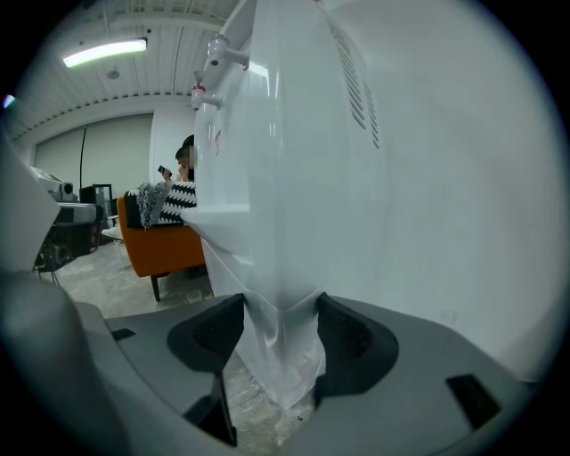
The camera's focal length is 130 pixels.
The camera is separated from the point at [325, 191] by 8 centimeters.
Looking at the point at [288, 153] and the point at [172, 131], what sits nearer the lens is the point at [288, 153].
The distance from the camera to the point at [219, 118] is 17 centimeters.
In the real scene, the point at [172, 131] and the point at [313, 232] are separated by 352 centimeters, point to point.
Measured point to point, the point at [293, 165] and the point at [325, 191] are 3 centimeters apart.
The point at [293, 165] lies at roughly 6 centimeters from the camera.
